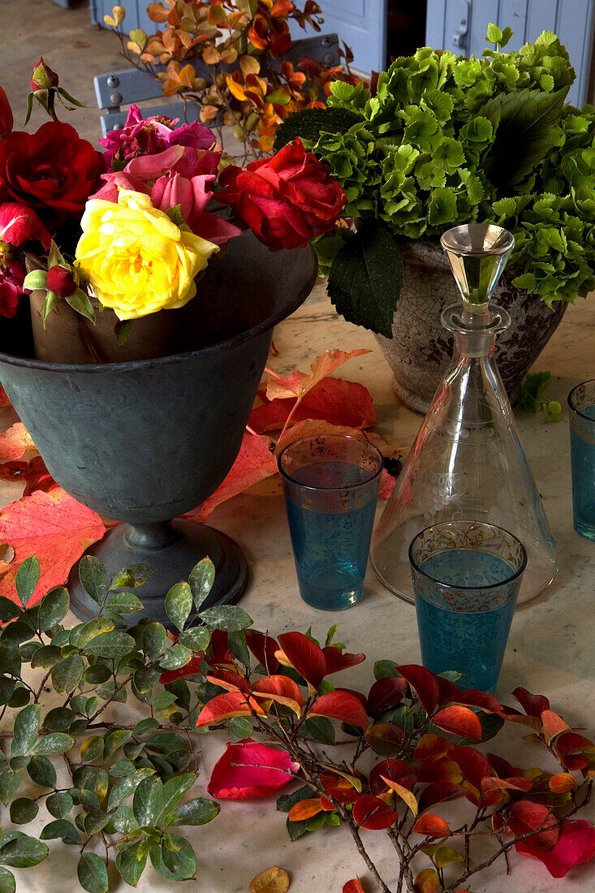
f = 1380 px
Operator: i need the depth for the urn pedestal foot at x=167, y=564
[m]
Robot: About 1.101 m.
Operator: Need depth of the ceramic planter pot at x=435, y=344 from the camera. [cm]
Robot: That's 123.0 cm.
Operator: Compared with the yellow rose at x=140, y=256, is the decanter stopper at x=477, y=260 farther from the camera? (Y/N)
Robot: Y
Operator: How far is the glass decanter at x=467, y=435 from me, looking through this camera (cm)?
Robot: 109.5 cm, roughly.
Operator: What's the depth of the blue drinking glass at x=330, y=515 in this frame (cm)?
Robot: 105.5 cm, roughly.
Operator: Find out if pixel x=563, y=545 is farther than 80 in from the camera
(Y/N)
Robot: N
